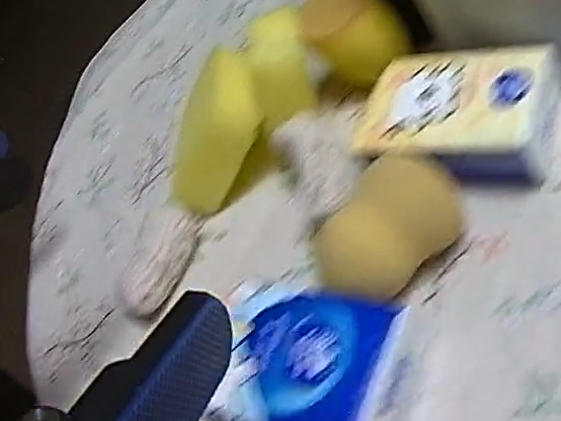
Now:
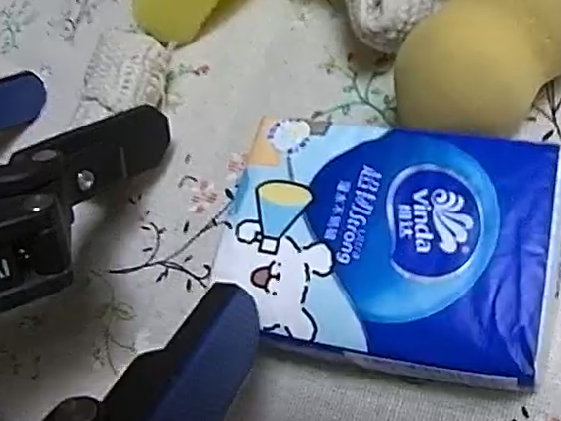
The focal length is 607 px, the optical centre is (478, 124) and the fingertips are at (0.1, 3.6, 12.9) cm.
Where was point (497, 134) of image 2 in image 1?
[373, 299]
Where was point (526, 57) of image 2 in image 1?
[397, 243]
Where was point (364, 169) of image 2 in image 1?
[281, 316]
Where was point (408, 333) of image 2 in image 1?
out of view
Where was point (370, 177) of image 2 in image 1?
[283, 321]
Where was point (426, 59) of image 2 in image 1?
[331, 244]
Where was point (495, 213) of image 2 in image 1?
[350, 351]
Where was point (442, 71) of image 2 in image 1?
[341, 253]
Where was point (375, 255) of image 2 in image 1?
[278, 369]
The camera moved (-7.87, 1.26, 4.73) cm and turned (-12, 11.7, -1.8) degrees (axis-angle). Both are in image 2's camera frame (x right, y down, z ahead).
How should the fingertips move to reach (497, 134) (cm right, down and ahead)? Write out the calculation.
Same point in image 1: (373, 299)
Lens distortion: small
Without the rotation = (373, 299) rotated by (12, -11.7, 1.8) degrees = (241, 168)
Shift in x = 241 - 497 = -256 px
Pixels from centre = 241 - 478 = -237 px
Depth = (focal length · move right - pixels from centre · move ahead) / shift = (607 · (-7.87) - (-237) · 4.73) / (-256) = (-4777.09 - (-1121.01)) / (-256) = -3656.08 / (-256) = 14.3 cm
Right of the camera = (x - centre x) · depth / focal length = (497 - 478) · 14.3 / 607 = 0.4 cm
Down from the camera = (y - centre y) · depth / focal length = (134 - 124) · 14.3 / 607 = 0.2 cm
From the fingertips = (right, down, depth) - fingertips = (0.4, 0.2, 14.3) - (0.1, 3.6, 12.9) = (0.3, -3.4, 1.4) cm
Between the fingers? no
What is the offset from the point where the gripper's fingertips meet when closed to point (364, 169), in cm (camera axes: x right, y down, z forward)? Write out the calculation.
Same point in image 1: (281, 316)
Lens distortion: too large to triangulate
Depth ≈ 12.9 cm
Right of the camera = (x - centre x) · depth / focal length = (364 - 478) · 12.9 / 607 = -2.4 cm
Down from the camera = (y - centre y) · depth / focal length = (169 - 124) · 12.9 / 607 = 1.0 cm
From the fingertips = (right, down, depth) - fingertips = (-2.4, 1.0, 12.9) - (0.1, 3.6, 12.9) = (-2.5, -2.6, 0.0) cm
Between the fingers? no
